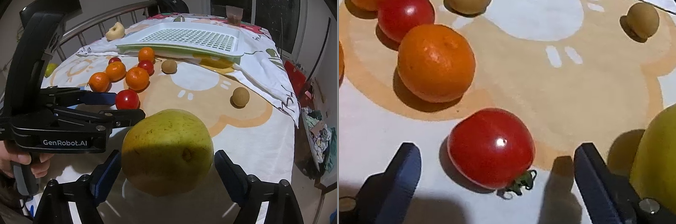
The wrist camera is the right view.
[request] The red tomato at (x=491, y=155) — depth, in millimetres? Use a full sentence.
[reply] The red tomato at (x=491, y=155) sits 103 mm from the camera.
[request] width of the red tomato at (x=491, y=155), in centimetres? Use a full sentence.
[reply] The red tomato at (x=491, y=155) measures 3.2 cm across.
